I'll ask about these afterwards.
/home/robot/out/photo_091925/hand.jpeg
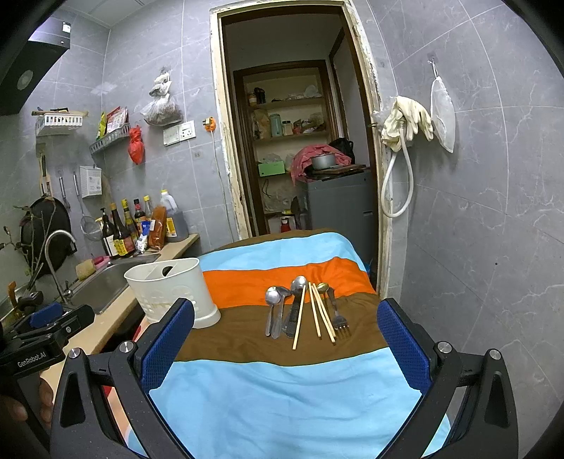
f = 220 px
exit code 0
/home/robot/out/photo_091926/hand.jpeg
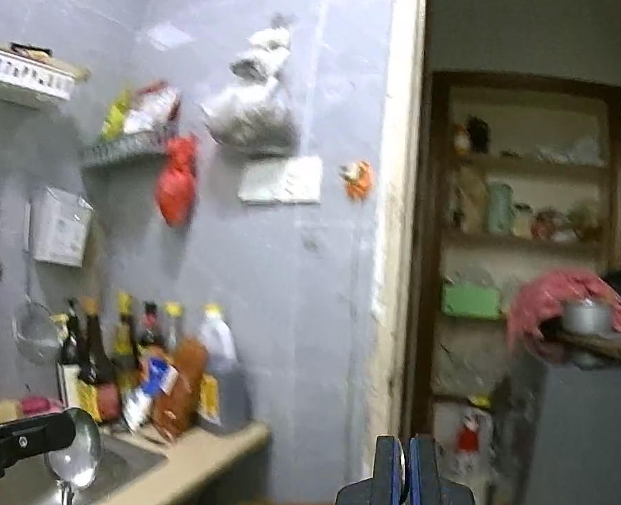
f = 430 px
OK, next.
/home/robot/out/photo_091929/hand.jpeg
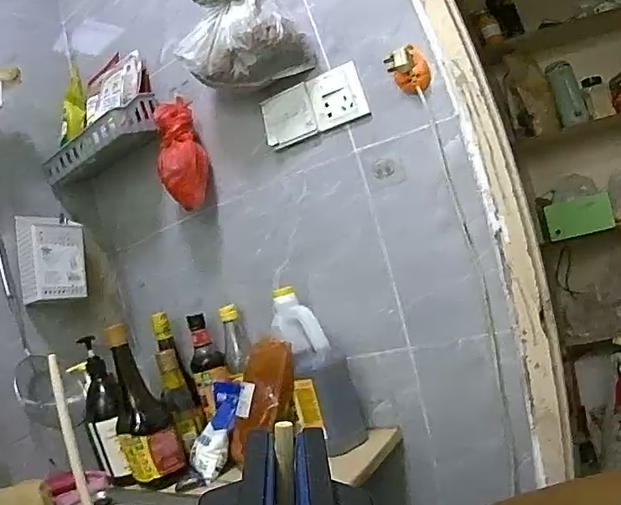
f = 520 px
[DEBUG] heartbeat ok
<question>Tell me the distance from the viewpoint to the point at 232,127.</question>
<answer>0.86 meters, roughly.</answer>
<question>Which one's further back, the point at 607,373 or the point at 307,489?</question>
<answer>I think the point at 607,373.</answer>
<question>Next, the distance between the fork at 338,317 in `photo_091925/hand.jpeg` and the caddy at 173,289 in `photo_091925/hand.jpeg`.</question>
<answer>approx 0.30 meters</answer>
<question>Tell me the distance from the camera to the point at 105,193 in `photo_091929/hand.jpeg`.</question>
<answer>Somewhere near 1.03 meters.</answer>
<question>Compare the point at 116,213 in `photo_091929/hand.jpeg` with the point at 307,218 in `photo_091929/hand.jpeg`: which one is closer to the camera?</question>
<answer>the point at 307,218 in `photo_091929/hand.jpeg`</answer>
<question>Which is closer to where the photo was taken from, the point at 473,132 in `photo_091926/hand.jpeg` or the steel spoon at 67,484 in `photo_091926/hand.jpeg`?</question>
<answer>Pretty sure it's the steel spoon at 67,484 in `photo_091926/hand.jpeg`.</answer>
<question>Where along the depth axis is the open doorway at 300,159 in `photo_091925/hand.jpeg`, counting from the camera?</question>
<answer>Somewhere near 1.93 meters.</answer>
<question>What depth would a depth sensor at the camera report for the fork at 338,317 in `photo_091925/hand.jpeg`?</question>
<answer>Approximately 0.36 meters.</answer>
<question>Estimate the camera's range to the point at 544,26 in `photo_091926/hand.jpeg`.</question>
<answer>Close to 1.72 meters.</answer>
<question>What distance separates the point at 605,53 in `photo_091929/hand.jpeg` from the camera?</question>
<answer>About 1.68 meters from the camera.</answer>
